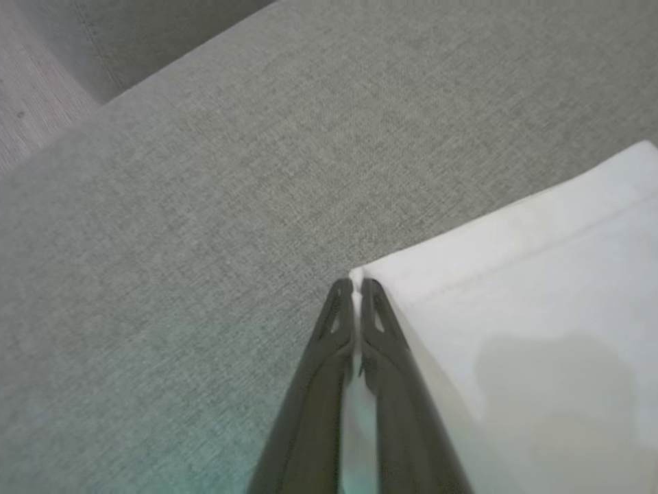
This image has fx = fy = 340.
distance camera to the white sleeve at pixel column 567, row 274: 10 centimeters.
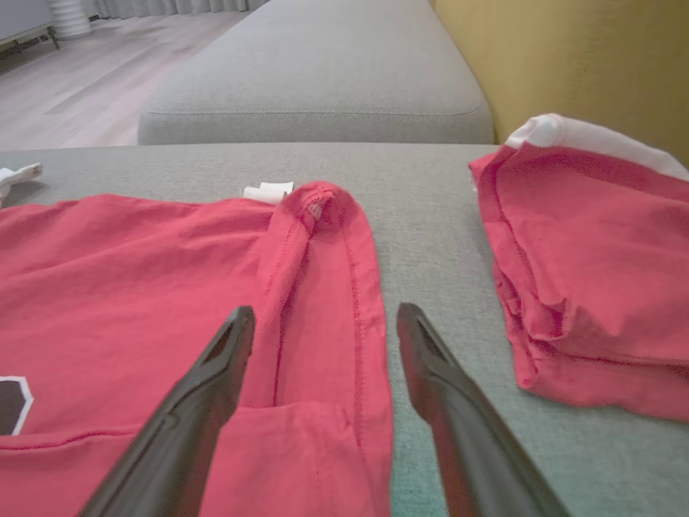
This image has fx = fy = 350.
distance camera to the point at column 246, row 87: 53 centimeters.
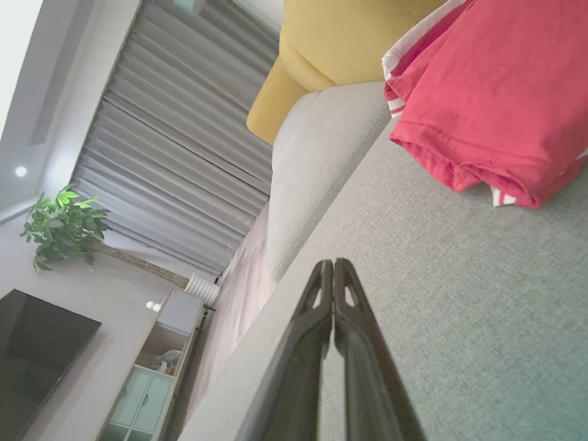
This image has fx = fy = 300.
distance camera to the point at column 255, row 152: 358 centimeters.
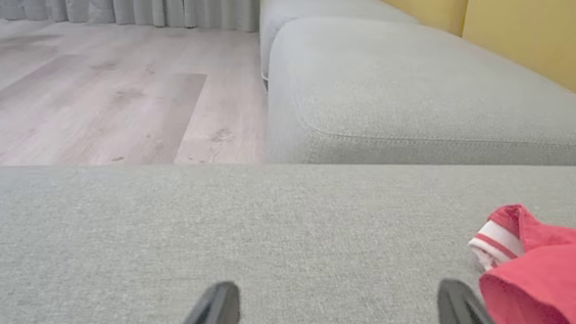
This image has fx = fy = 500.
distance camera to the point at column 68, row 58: 247 centimeters.
